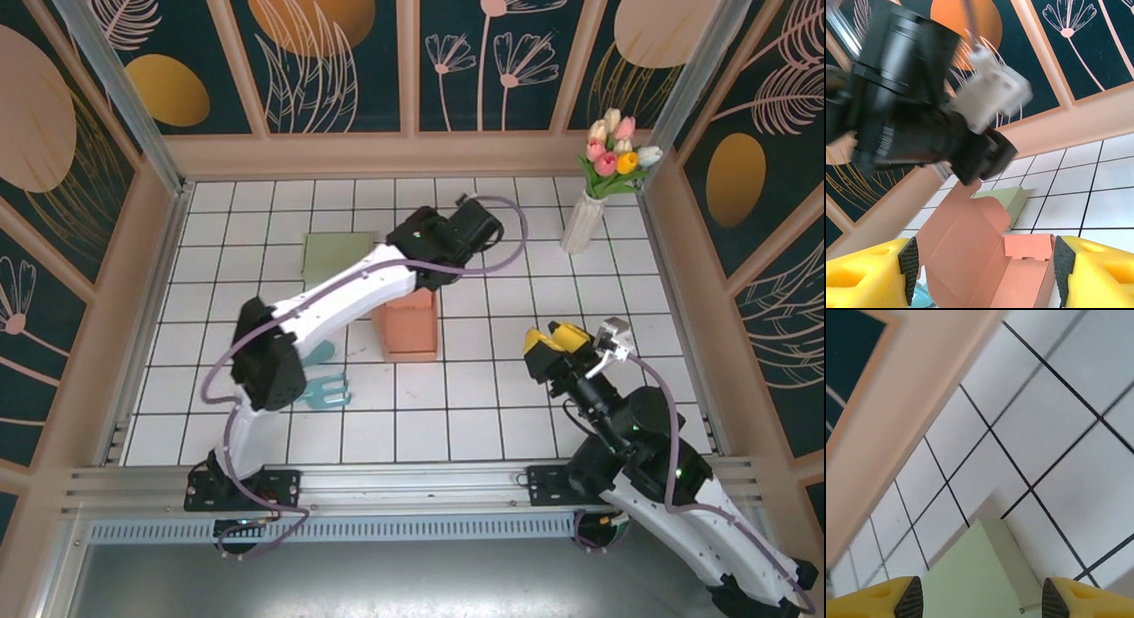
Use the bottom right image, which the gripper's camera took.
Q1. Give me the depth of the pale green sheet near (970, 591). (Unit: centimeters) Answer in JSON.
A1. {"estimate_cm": 32.8}

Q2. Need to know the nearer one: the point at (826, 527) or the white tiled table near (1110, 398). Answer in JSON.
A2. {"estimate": "white tiled table near (1110, 398)"}

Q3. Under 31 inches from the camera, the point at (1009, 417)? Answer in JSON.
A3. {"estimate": true}

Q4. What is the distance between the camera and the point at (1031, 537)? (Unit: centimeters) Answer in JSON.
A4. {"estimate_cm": 33.6}

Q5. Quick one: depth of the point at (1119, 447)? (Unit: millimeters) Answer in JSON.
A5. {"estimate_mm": 286}

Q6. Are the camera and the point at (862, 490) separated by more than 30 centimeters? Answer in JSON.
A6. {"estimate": true}

